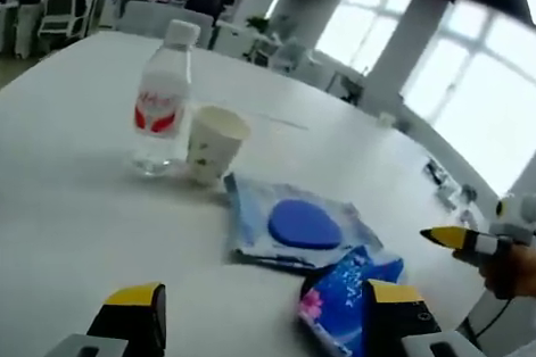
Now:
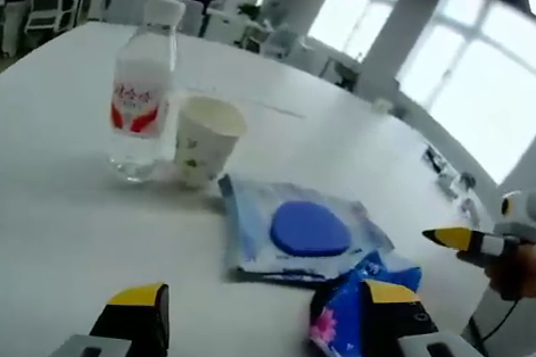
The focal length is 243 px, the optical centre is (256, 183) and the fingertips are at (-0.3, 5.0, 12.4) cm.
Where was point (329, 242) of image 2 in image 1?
[321, 237]
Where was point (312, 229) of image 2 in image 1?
[305, 224]
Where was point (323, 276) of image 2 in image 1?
[313, 265]
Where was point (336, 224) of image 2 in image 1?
[328, 222]
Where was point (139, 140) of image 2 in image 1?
[157, 139]
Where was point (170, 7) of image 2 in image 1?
[189, 30]
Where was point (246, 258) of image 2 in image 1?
[245, 243]
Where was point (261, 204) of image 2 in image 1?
[261, 201]
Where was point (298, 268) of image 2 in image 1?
[290, 256]
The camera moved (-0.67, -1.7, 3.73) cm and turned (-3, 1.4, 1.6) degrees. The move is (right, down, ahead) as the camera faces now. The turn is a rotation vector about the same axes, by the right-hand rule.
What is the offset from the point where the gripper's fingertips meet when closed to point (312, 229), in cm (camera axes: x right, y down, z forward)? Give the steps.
Match in image 1: (305, 224)
Lens distortion: small
With the camera's turn undone = (305, 224) rotated by (3, -1.4, -1.6) degrees = (299, 210)
Disparity in y = 210 - 229 = -19 px
Pixels from centre = 210 - 183 = 27 px
Depth = (focal length * move down - pixels from centre * move ahead) / disparity = (243 * (-1.7) - 27 * 3.73) / (-19) = (-413.1 - 100.71) / (-19) = -513.81 / (-19) = 27.0 cm
Right of the camera ~ 6.5 cm
Down from the camera ~ 5.3 cm
From the fingertips = (right, down, depth) - fingertips = (6.5, 5.3, 27.0) - (-0.3, 5.0, 12.4) = (6.8, 0.3, 14.6) cm
Between the fingers? no
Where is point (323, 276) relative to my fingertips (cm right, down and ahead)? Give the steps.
Match in image 1: (313, 265)
Lens distortion: too large to triangulate
Depth ~ 22.6 cm
Right of the camera ~ 6.8 cm
Down from the camera ~ 9.5 cm
From the fingertips = (right, down, depth) - fingertips = (6.8, 9.5, 22.6) - (-0.3, 5.0, 12.4) = (7.1, 4.5, 10.2) cm
Between the fingers? no
